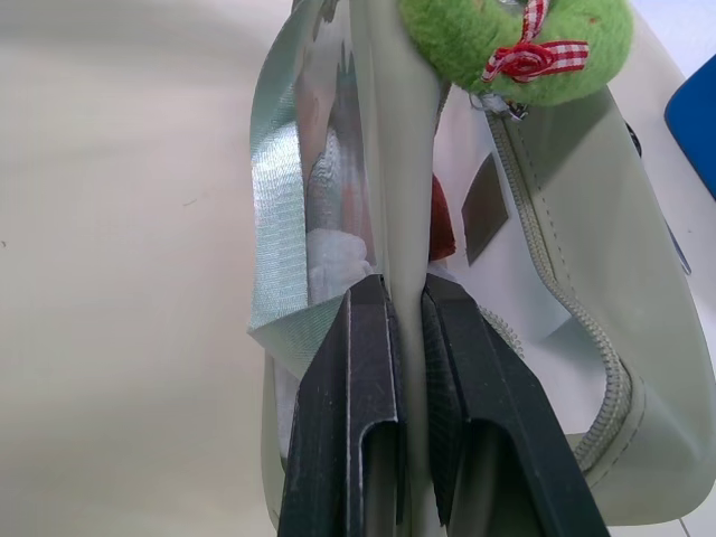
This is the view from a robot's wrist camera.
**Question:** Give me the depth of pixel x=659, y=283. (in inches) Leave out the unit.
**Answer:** 4.4

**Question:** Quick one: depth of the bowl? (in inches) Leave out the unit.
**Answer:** No bowl visible

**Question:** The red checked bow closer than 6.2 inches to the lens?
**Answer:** Yes

